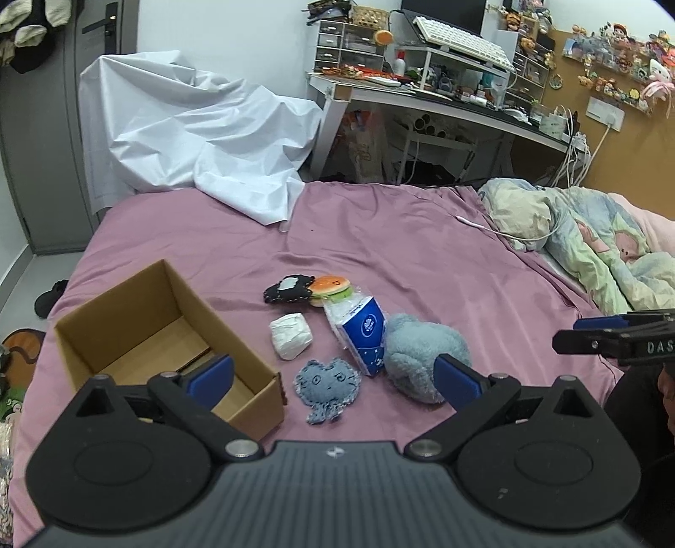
Which one is deeper in the image, pixel (179, 109) or pixel (85, 338)?
Answer:
pixel (179, 109)
Estimate the distance from the camera to pixel (230, 173). (in cm) Digits only.
Answer:
65.6
Pixel (83, 272) or pixel (509, 184): which one is farther away from the camera?
Answer:
pixel (509, 184)
